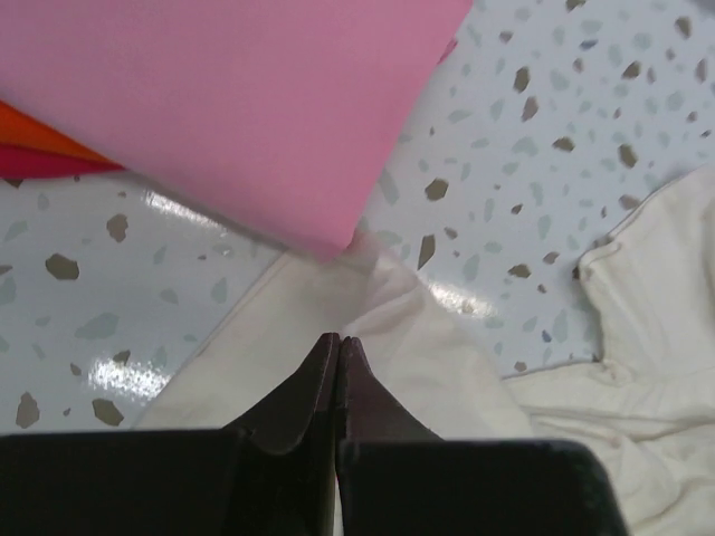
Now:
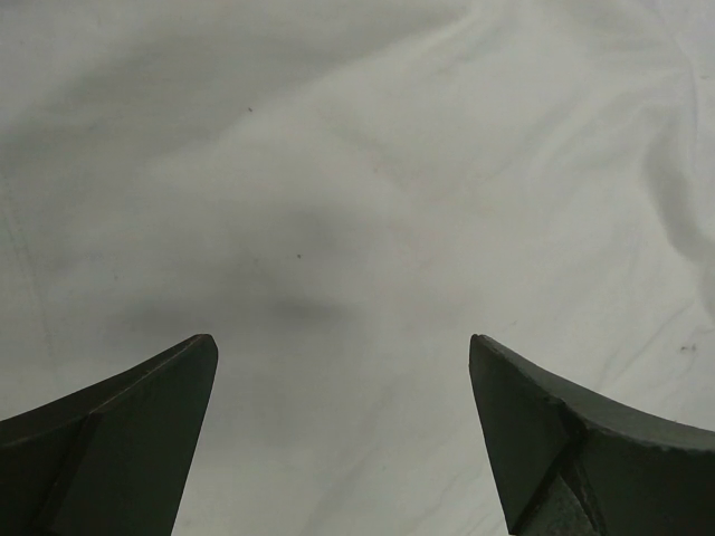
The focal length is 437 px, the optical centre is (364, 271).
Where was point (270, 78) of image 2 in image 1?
[361, 266]
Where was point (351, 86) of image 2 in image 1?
[410, 273]
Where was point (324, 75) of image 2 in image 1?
[394, 265]
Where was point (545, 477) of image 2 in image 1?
on the gripper
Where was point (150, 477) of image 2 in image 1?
on the gripper
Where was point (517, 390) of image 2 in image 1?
on the gripper
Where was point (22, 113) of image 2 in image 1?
[223, 276]
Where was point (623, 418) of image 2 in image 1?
on the gripper
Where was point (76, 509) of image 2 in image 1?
on the gripper
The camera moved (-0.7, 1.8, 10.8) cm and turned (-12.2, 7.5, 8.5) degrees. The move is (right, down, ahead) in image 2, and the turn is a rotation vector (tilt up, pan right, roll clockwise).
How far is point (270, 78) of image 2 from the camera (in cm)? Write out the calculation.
In image 1: (361, 266)
Lens distortion: small
Without the rotation = (361, 266) rotated by (12.2, -7.5, -8.5) degrees = (295, 176)
Disparity in y = 176 - 78 = 98 px
Pixels from centre = 176 - 271 = -95 px
Depth = (focal length × move down - pixels from centre × move ahead) / disparity = (437 × 1.8 - (-95) × 10.8) / 98 = (786.6 - (-1026)) / 98 = 1812.6 / 98 = 18.5 cm
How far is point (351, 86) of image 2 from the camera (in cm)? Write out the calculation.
In image 1: (410, 273)
Lens distortion: small
Without the rotation = (410, 273) rotated by (12.2, -7.5, -8.5) degrees = (346, 176)
Disparity in y = 176 - 86 = 90 px
Pixels from centre = 176 - 271 = -95 px
Depth = (focal length × move down - pixels from centre × move ahead) / disparity = (437 × 1.8 - (-95) × 10.8) / 90 = (786.6 - (-1026)) / 90 = 1812.6 / 90 = 20.1 cm
